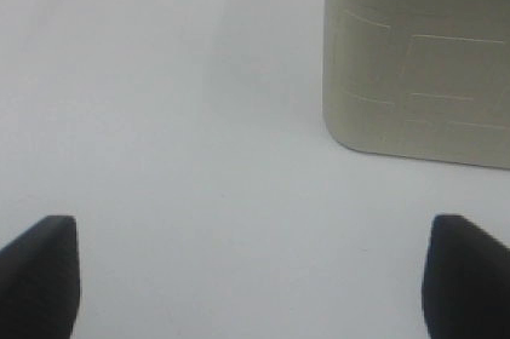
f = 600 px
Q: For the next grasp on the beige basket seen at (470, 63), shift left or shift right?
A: right
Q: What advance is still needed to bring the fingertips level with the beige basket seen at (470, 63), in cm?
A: ~21.5 cm
